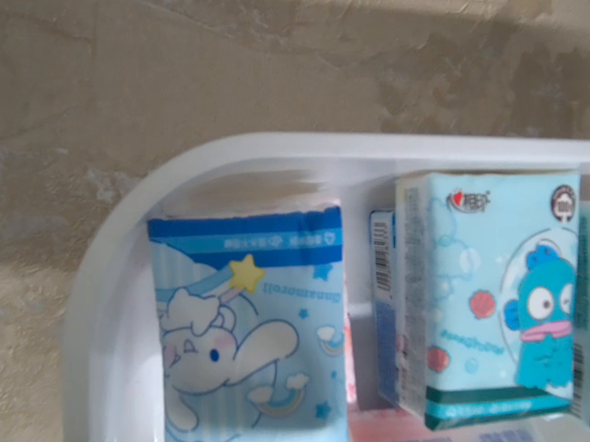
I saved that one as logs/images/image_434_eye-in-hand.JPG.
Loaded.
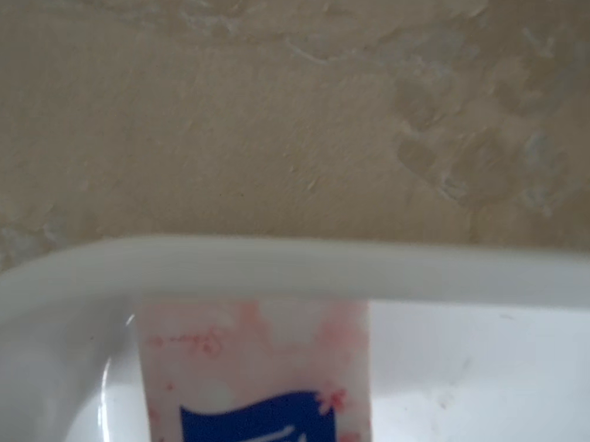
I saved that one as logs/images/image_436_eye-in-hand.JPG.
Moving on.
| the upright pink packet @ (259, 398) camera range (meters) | 0.077 |
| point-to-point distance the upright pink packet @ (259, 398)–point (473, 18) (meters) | 0.097 |
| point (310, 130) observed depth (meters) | 0.103 |
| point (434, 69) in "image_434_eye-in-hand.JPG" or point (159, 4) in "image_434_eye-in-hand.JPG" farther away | point (434, 69) in "image_434_eye-in-hand.JPG" |
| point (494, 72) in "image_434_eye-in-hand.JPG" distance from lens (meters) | 0.185 |
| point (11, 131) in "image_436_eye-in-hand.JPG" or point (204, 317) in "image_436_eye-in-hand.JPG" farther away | point (11, 131) in "image_436_eye-in-hand.JPG" |
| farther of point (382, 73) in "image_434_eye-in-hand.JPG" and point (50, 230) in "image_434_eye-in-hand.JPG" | point (382, 73) in "image_434_eye-in-hand.JPG" |
